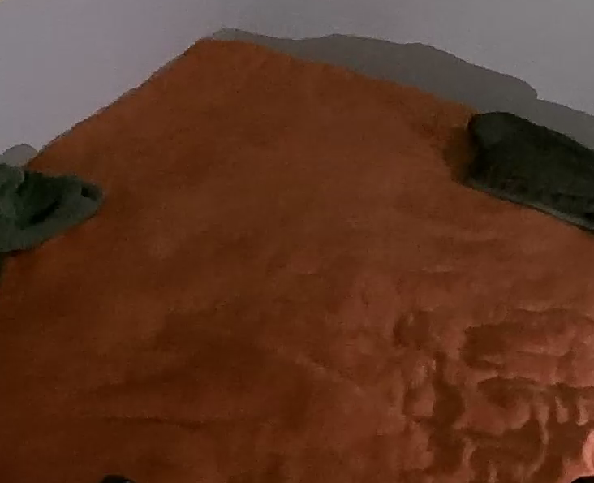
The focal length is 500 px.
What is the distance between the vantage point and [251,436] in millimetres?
495

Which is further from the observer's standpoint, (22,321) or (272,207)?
(272,207)

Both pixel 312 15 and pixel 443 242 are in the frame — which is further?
pixel 312 15

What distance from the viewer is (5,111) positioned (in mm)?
772

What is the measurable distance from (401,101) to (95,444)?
106.7 cm

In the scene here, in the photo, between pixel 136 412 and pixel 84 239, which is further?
pixel 84 239

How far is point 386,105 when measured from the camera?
47.32 inches

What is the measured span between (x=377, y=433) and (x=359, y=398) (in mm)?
50

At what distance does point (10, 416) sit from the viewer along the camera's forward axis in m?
0.464

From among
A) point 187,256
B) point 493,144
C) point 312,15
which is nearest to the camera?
point 187,256

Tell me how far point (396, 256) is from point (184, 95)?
0.670 metres

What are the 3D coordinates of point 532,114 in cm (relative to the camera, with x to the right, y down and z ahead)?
(73.2, -43.5, 144.1)

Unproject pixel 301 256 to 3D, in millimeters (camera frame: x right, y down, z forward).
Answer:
(7, 23, 737)

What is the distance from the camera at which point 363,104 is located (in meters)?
1.194

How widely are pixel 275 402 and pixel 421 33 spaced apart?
127.5 cm

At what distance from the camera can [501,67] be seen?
1.397 metres

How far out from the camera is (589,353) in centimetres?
65.6

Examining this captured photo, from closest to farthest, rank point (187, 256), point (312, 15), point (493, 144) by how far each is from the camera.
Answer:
1. point (187, 256)
2. point (493, 144)
3. point (312, 15)

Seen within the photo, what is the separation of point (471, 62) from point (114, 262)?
1231 mm

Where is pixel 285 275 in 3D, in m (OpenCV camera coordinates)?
(-0.016, 0.047, 0.700)

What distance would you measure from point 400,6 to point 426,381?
4.016 feet

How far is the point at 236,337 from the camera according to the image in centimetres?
59.8

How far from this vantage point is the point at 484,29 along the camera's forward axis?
1356 mm
